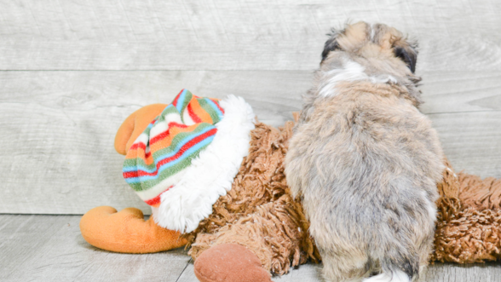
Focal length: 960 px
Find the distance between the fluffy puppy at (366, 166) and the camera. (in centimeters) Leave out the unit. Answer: 75.7
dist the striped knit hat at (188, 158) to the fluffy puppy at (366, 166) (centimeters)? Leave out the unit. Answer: 16.3
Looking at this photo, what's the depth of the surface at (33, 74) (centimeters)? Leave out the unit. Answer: 93.1
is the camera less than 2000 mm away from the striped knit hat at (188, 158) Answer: yes
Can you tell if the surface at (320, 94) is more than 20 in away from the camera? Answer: yes
